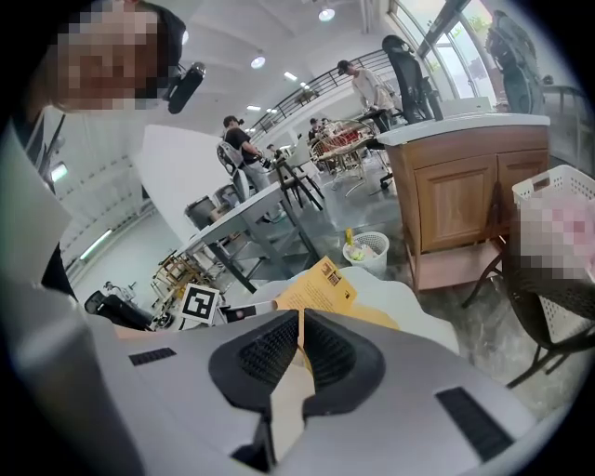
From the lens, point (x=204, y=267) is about 1.99 m away.
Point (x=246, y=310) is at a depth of 0.24 m.
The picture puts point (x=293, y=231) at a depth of 1.00 m.
